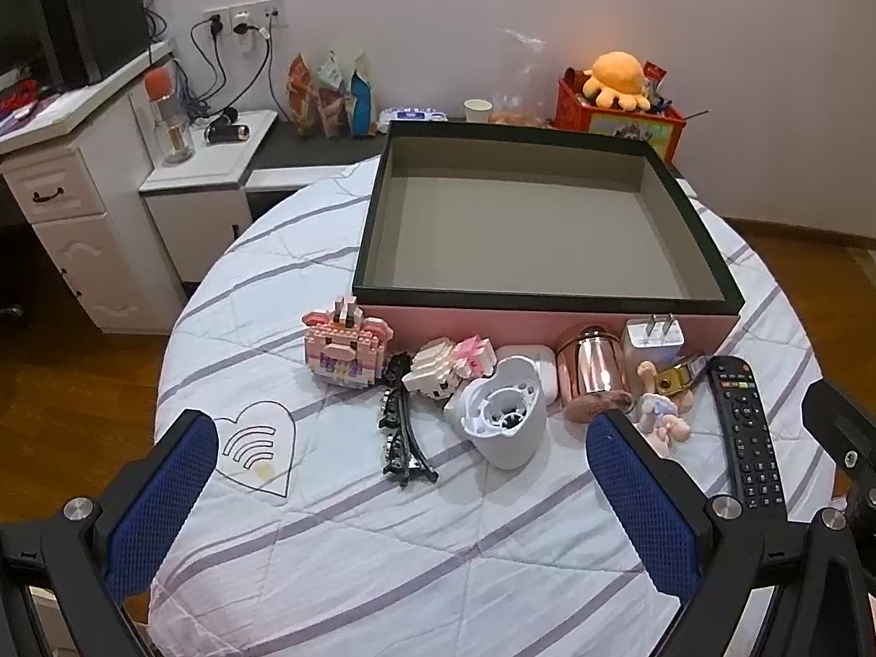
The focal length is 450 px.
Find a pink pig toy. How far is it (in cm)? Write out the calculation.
Position in the image: (346, 345)
Edge pixels: (306, 329), (386, 351)
Size in pixels = sqrt((386 - 306)**2 + (351 - 329)**2) = 83 px
Actual size ~ 5.1 cm
Depth = focal length * actual size / size in pixels = 450 * 5.1 / 83 = 27.7 cm
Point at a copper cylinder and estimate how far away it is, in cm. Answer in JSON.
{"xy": [591, 358], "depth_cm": 25.8}
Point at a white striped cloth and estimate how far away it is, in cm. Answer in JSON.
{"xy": [482, 609], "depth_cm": 18.5}
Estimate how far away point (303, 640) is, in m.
0.174
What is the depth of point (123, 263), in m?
0.996
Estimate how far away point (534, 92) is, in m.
1.088
